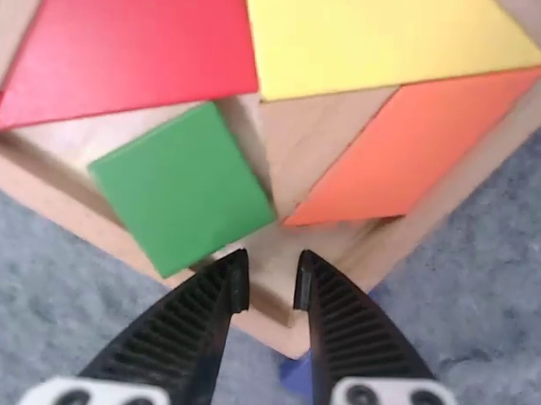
Seen from the camera, the tray floor at (283, 244) lies at a depth of 13.3 centimeters.
Checking the orange parallelogram at (406, 150) against the blue scrap at (293, 370), the farther from the camera turns out to be the blue scrap.
The camera's distance to the red triangle at (128, 55) comes out to 10.5 centimeters.
In camera coordinates, point (325, 283) has a depth of 11.1 centimeters.
Relative to the camera, point (142, 59) sits at a depth of 10.6 centimeters.
